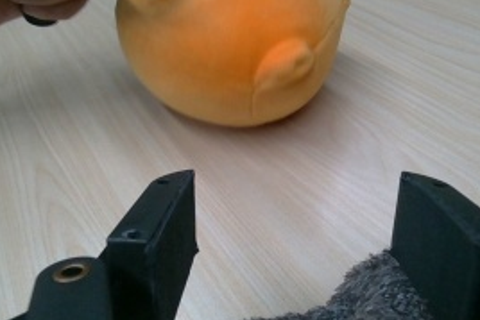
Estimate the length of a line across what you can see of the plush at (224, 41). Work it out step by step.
True size ≈ 13.1 cm
Edges: (120, 41), (337, 41)
Size in the image = 337 - 120 = 217 px
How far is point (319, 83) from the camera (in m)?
0.240
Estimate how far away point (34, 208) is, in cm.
25.1
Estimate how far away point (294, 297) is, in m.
0.185
